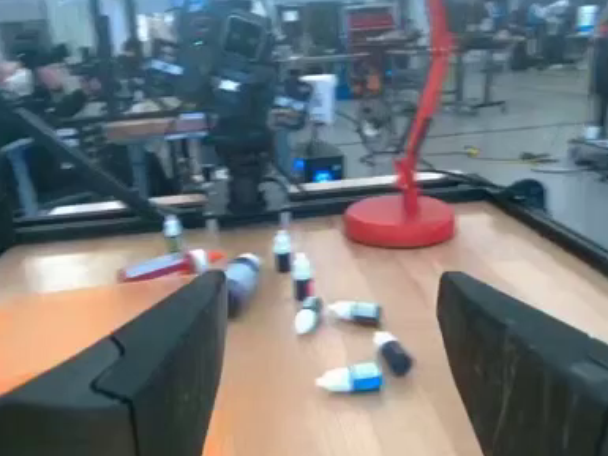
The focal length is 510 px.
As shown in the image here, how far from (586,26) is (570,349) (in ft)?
17.734

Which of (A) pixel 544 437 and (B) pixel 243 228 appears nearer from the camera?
(A) pixel 544 437

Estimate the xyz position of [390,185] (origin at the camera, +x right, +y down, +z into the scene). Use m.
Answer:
(0.141, -0.071, 0.843)

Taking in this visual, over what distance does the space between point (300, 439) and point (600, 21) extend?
4.658m

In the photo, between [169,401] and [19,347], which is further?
[19,347]

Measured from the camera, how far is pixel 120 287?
0.427 m

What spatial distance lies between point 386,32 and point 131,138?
3285 mm

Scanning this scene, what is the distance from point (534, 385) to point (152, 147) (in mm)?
2165

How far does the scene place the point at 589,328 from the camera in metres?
0.447

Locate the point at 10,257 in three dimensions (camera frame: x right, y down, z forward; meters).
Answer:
(-0.401, 0.041, 0.687)

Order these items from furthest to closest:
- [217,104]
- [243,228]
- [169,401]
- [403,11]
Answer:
[403,11]
[243,228]
[217,104]
[169,401]

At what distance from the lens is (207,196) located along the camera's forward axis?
0.812 meters

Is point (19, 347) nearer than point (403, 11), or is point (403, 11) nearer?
point (19, 347)

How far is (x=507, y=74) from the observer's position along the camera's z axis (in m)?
5.009

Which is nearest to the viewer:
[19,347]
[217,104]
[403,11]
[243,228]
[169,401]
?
[169,401]

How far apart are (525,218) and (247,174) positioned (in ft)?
1.266

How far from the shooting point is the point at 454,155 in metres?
4.206

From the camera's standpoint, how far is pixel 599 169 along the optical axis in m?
3.886

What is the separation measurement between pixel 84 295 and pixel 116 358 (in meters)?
0.391

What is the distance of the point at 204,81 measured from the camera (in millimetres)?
553

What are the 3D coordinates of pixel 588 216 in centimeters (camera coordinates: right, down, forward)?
(168.1, -6.8, 306.5)

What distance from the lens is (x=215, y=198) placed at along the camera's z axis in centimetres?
77.2

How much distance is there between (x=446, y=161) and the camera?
403.2 cm
